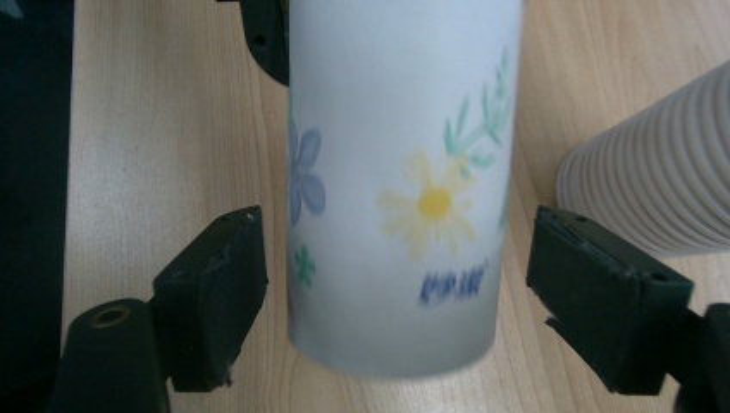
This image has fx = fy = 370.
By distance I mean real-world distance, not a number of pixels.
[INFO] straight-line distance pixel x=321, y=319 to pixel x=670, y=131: 15.5 centimetres
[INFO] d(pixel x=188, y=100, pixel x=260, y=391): 14.4 centimetres
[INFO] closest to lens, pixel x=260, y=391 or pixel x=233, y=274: pixel x=233, y=274
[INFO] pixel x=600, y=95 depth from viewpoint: 23.4 centimetres
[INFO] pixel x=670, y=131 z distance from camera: 14.6 centimetres
